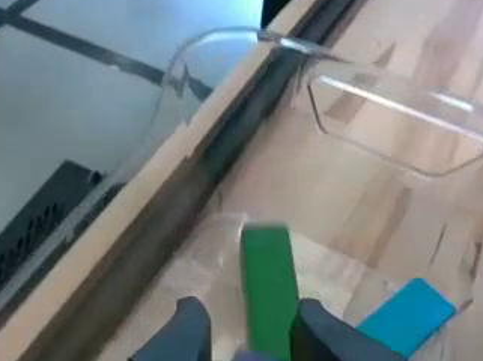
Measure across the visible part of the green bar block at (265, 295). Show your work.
True size ≈ 2.4 cm
Endpoints: (245, 297), (296, 293)
Size in pixels = √((296 − 245)² + (297 − 293)²) = 51 px
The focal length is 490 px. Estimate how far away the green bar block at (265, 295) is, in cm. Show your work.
Distance from the camera = focal length × true size ÷ size in pixels = 490 × 2.4 ÷ 51 = 23.1 cm
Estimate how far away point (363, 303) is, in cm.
25.1
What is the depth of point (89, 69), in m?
1.623
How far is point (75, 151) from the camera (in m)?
1.408
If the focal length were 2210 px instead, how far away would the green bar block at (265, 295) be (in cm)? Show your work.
Distance from the camera = focal length × true size ÷ size in pixels = 2210 × 2.4 ÷ 51 = 104.0 cm
